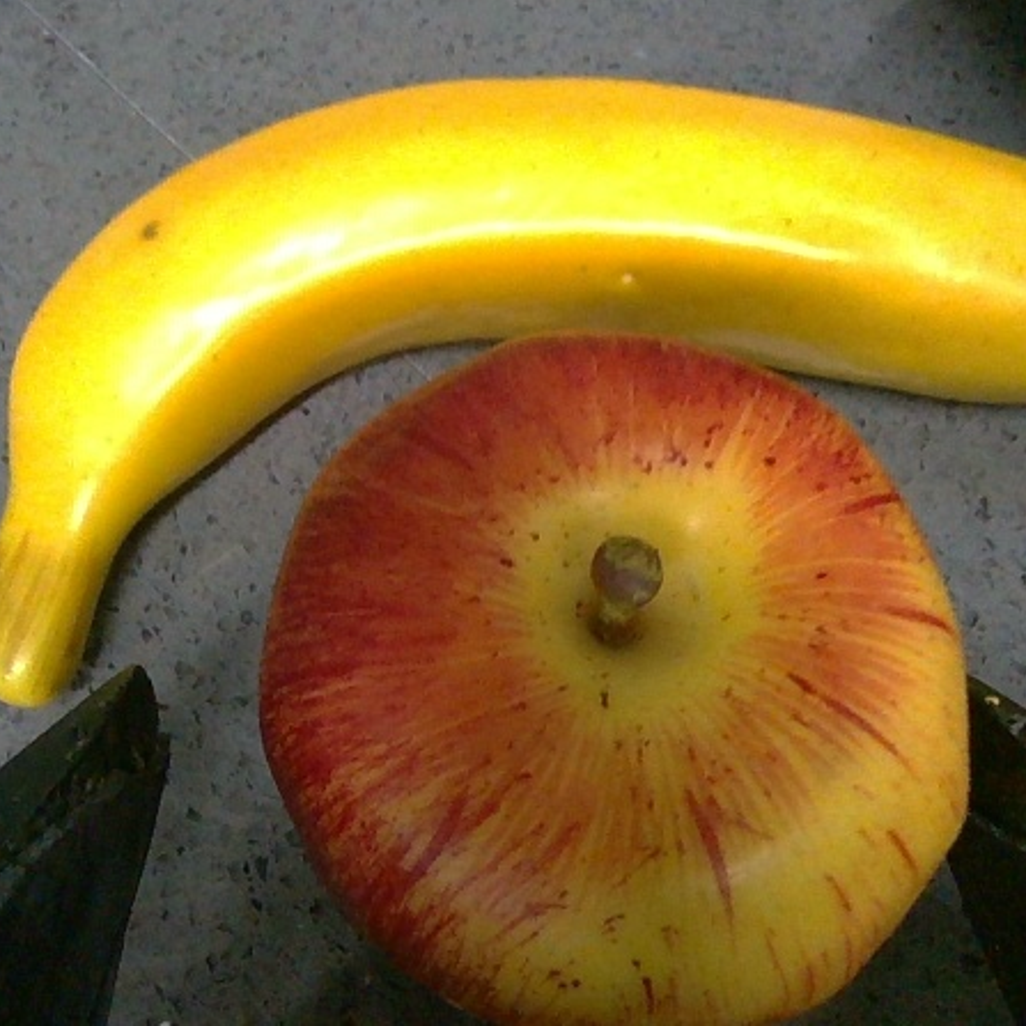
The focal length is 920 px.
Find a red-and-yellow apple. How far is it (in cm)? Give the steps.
Pixel: (625, 708)
Endpoints: (262, 681), (965, 681)
Size in the image = 965 - 262 = 703 px
Real size ≈ 6.1 cm
Distance from the camera = focal length · real size / size in the image = 920 · 6.1 / 703 = 8.0 cm
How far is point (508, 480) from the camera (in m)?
0.083
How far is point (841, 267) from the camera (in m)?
0.131
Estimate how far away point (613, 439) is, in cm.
8.4
